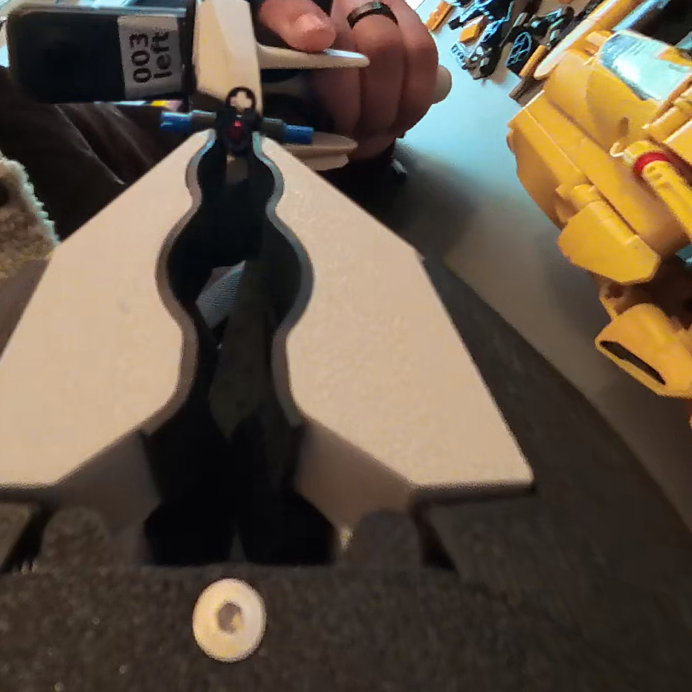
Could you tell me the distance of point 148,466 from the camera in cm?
7.1

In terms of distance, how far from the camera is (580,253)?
151 millimetres

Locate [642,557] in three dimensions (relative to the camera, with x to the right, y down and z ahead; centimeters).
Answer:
(2.7, 1.8, 6.9)

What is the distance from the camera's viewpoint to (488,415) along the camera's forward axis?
0.08m

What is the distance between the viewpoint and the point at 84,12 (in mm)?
230

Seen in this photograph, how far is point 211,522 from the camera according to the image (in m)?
0.28

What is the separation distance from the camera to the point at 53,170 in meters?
0.36

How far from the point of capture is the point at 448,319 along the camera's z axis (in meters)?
0.09

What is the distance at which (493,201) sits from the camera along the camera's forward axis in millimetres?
274

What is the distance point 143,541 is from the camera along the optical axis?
0.28 m

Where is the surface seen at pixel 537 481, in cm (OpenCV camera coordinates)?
(1.9, 1.3, 7.4)

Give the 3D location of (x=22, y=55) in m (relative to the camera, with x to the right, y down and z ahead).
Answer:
(-0.143, -0.128, 0.226)
